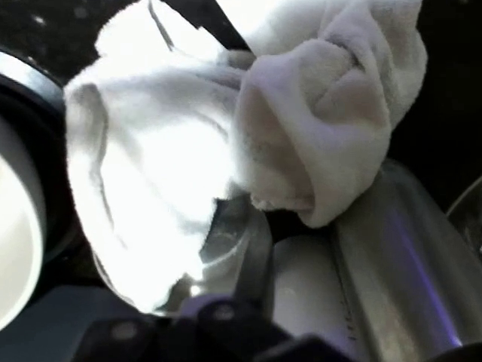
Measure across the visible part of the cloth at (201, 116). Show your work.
Physical span ≈ 19.0 cm
Edge pixels: (66, 116), (402, 116)
Span in pixels = 402 - 66 = 336 px
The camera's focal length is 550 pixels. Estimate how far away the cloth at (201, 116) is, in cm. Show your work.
Depth = focal length * physical span / span in pixels = 550 * 19.0 / 336 = 31.1 cm
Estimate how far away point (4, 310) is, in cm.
30.0
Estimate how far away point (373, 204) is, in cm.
33.1
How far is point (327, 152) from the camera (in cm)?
29.7
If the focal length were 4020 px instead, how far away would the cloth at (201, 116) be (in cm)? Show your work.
Depth = focal length * physical span / span in pixels = 4020 * 19.0 / 336 = 227.3 cm
